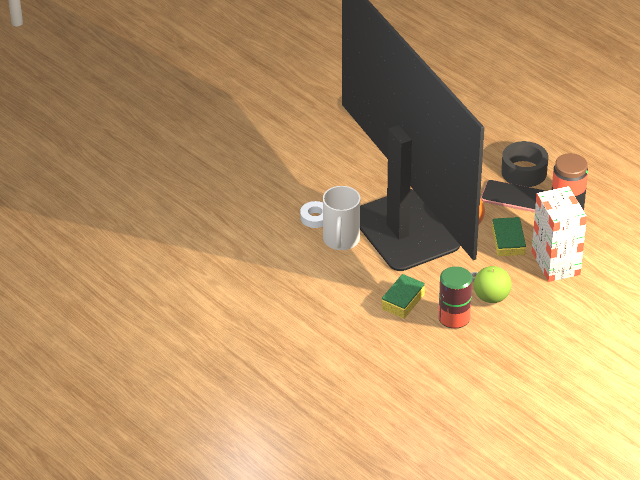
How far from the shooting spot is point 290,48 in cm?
487.9

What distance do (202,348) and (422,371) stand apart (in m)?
0.452

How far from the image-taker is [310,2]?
5014 millimetres

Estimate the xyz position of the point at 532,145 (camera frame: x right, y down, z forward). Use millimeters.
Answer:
(474, -211, 4535)

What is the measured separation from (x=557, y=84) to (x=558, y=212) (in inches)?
25.92

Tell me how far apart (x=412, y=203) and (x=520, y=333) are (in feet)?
1.452

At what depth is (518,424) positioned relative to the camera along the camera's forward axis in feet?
13.095

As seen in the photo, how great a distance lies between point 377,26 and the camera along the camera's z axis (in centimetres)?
416.6

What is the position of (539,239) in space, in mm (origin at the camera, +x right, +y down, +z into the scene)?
(462, -1, 4282)

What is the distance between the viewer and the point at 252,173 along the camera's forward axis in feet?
14.916

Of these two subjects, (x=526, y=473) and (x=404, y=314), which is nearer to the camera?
(x=526, y=473)

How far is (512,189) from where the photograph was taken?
4487mm

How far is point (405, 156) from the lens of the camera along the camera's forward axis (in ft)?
13.829

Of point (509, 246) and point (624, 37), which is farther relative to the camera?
point (624, 37)

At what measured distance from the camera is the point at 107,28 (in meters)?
4.943

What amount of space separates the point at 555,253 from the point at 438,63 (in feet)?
2.553
